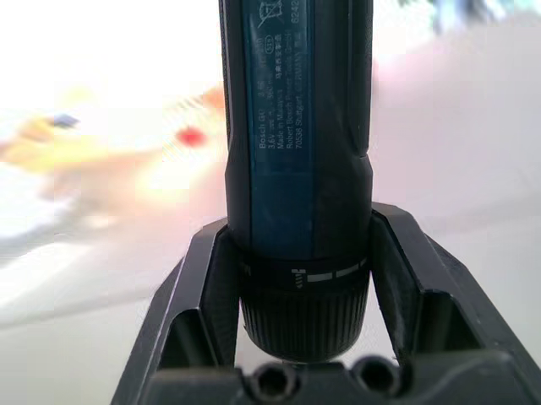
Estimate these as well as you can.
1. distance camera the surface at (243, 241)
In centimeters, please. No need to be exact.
8 cm.
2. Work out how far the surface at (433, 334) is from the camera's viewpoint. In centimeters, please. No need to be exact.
6 cm.
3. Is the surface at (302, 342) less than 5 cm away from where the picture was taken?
No.
